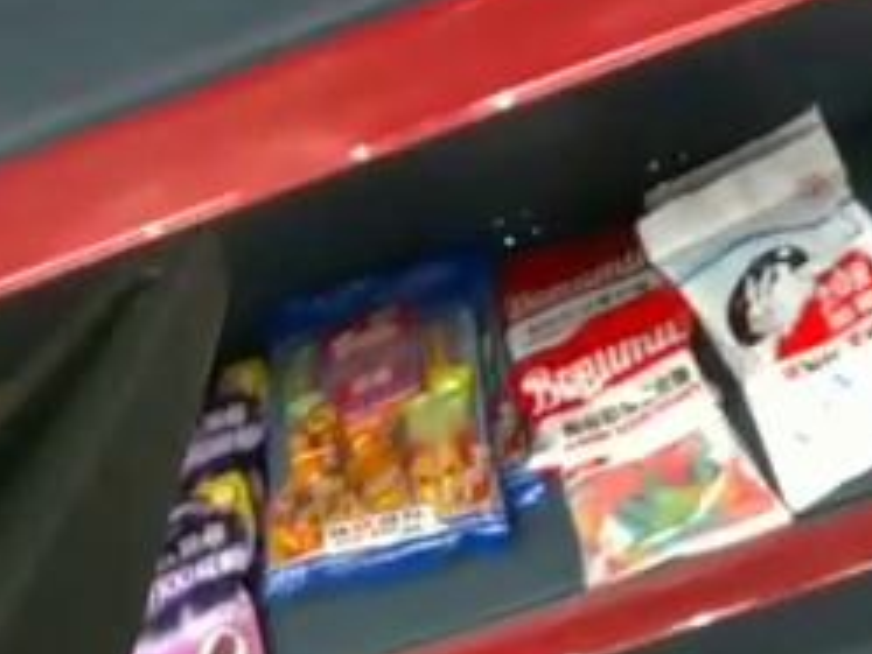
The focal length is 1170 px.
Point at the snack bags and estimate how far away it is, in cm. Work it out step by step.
Pixel: (625, 375)
Opposite edges: (533, 440), (702, 371)
Size in pixels = sqrt((702 - 533)^2 + (440 - 371)^2) = 183 px
Physical size: about 11.5 cm
Distance from the camera = focal length * physical size / size in pixels = 1170 * 11.5 / 183 = 73.5 cm
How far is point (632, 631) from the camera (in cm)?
72.4
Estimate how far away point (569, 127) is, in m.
0.824
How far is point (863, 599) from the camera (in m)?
1.053
